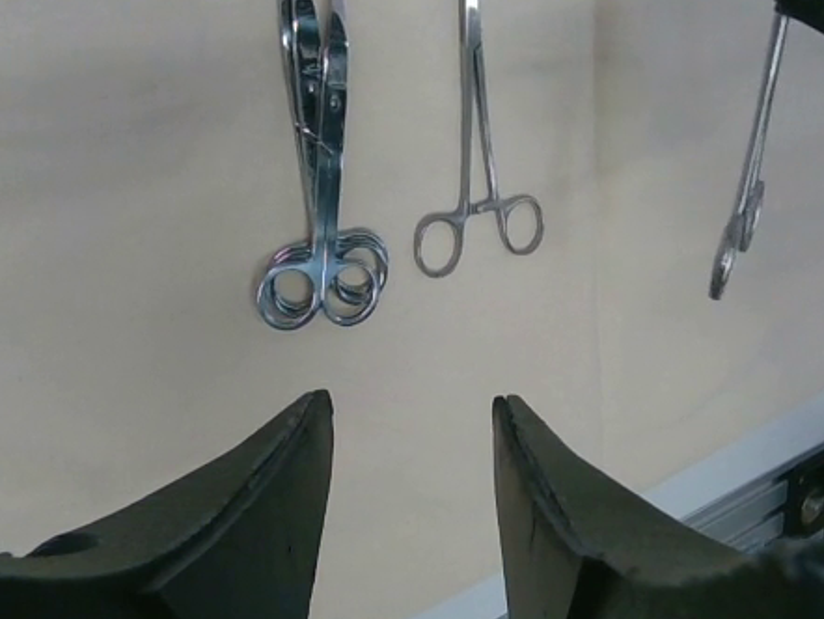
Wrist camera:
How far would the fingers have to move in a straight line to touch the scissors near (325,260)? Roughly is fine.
16 cm.
